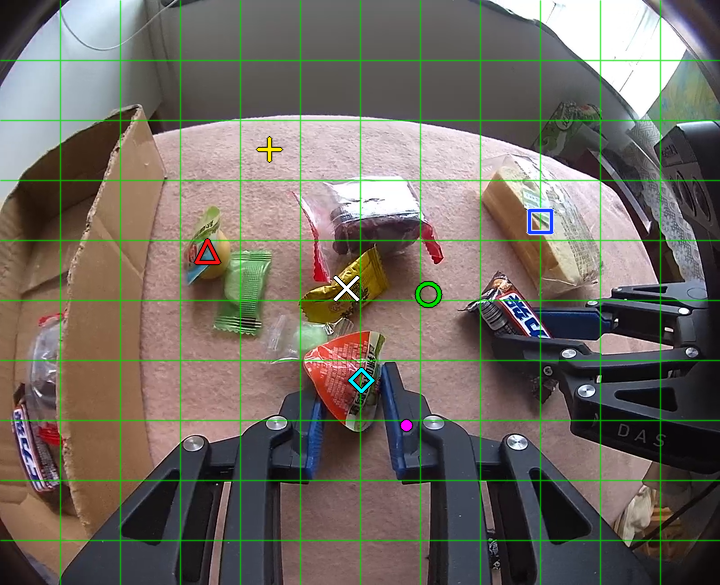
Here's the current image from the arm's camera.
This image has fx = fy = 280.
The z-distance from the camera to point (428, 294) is 6.0 inches.
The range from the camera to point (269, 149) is 7.0 inches.
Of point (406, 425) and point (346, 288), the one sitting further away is point (346, 288).
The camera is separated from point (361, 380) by 4.0 inches.
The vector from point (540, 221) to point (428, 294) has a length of 3.9 inches.
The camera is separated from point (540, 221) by 6.1 inches.
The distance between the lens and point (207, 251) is 4.6 inches.
